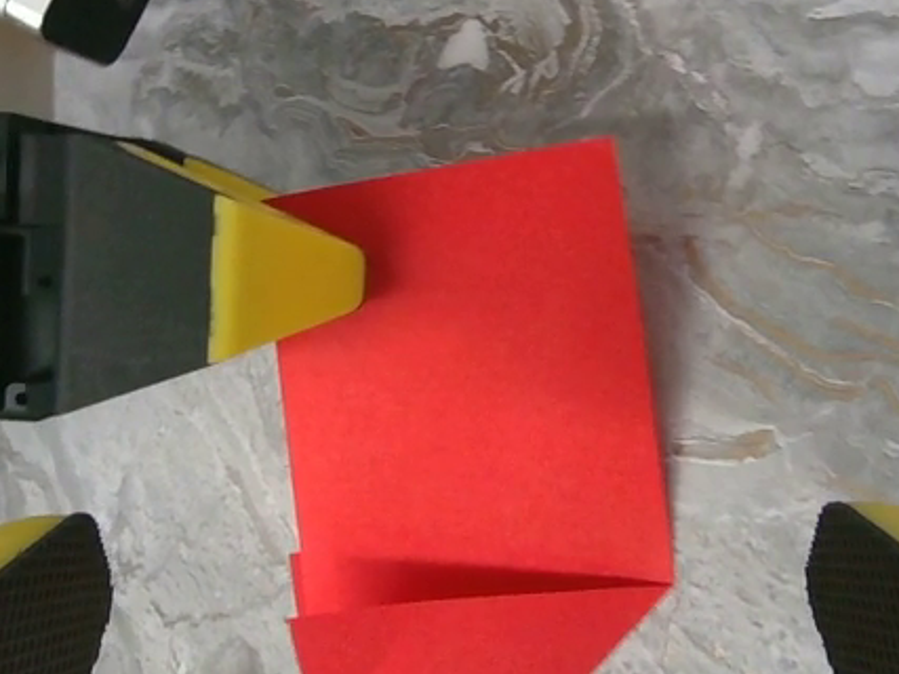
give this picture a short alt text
folded red paper beneath a robot's gripper
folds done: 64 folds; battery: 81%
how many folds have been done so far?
64 folds have been done so far.
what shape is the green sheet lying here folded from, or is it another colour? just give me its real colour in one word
red
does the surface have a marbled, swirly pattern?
yes, it has a swirly marble-like pattern.
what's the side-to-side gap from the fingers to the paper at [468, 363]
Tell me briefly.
About 0.4 cm right, I think.
